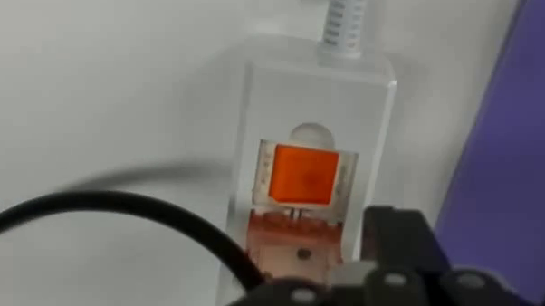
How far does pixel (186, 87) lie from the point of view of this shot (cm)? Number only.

25.4

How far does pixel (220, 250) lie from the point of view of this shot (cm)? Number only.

20.3

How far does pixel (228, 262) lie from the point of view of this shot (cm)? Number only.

20.1

